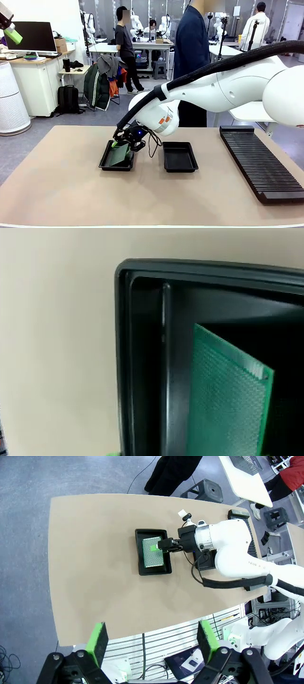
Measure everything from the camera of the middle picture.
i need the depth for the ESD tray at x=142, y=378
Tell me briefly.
Relative to the camera, the ESD tray at x=142, y=378 sits at a depth of 0.203 m.
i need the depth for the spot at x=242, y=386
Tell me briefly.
Relative to the camera, the spot at x=242, y=386 sits at a depth of 0.140 m.
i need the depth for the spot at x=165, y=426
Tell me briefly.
Relative to the camera, the spot at x=165, y=426 sits at a depth of 0.221 m.
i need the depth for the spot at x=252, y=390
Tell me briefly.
Relative to the camera, the spot at x=252, y=390 sits at a depth of 0.131 m.
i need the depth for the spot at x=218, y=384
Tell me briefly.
Relative to the camera, the spot at x=218, y=384 sits at a depth of 0.163 m.
